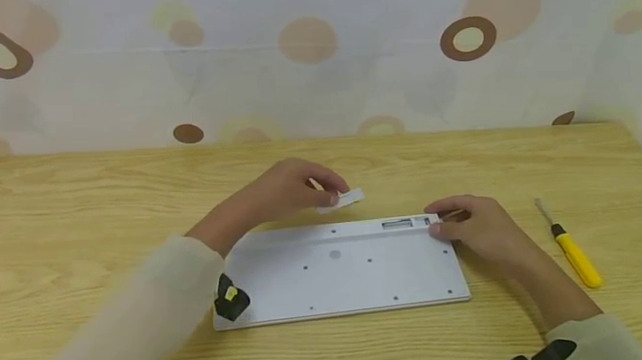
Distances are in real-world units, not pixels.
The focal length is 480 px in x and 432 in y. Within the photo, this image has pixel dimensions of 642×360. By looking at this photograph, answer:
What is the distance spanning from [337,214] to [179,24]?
324 millimetres

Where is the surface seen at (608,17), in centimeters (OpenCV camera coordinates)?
(38.2, -23.9, 60.2)

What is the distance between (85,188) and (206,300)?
35.2cm

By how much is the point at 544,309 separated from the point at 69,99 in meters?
0.639

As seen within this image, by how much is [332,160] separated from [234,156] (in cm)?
14.7

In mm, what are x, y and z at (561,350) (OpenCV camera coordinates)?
(215, 167, 444)

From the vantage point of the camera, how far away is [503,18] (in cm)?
59.0

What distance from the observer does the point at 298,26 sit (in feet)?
1.924

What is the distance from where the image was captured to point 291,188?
20.97 inches

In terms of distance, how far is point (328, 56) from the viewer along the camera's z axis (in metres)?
0.624

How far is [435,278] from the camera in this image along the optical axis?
1.838 ft

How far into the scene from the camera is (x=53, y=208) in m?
0.675

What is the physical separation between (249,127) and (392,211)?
0.251 m

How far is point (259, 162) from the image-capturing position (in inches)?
28.58

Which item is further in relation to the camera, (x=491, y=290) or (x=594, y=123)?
(x=594, y=123)

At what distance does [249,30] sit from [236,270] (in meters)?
0.320

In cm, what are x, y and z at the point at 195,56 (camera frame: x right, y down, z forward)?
(-16.1, -17.8, 61.3)

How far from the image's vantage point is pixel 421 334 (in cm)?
52.7

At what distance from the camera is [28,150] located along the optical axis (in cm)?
72.0
